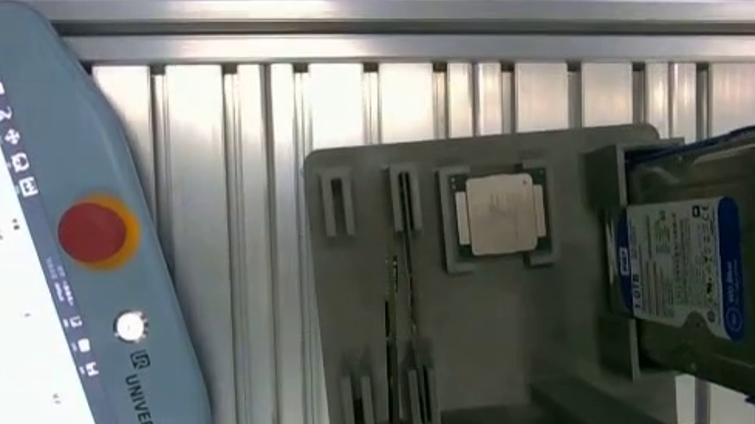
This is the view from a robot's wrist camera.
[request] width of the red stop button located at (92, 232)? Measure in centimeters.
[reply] 3.1 cm.
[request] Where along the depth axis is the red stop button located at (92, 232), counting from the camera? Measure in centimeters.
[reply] 28.9 cm.
